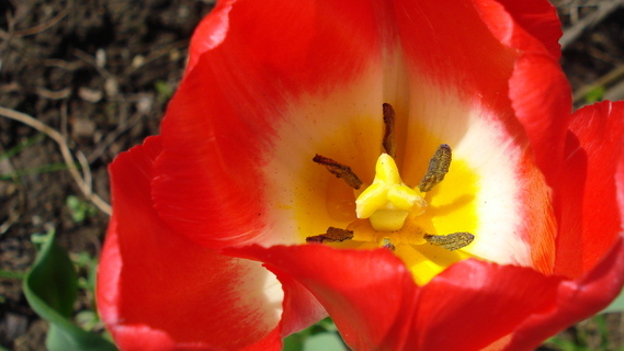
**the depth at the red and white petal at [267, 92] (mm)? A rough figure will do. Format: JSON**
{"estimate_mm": 160}

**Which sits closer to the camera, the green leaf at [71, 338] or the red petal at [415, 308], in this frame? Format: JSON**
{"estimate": "red petal"}

